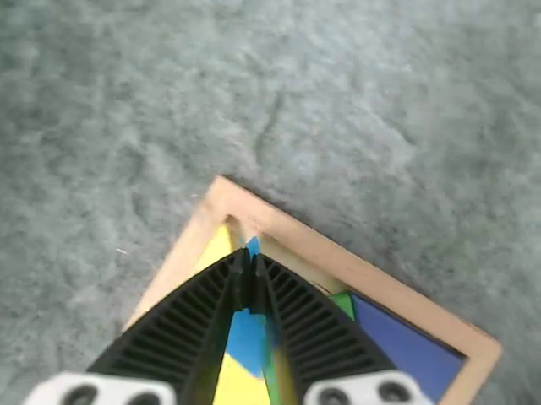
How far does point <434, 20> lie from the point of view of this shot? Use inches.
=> 5.5 inches
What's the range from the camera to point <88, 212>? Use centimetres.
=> 14.3 centimetres
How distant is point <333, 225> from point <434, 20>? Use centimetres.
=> 8.3 centimetres
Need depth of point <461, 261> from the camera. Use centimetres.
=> 14.7 centimetres
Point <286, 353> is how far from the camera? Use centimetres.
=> 8.6 centimetres
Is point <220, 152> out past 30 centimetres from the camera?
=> no
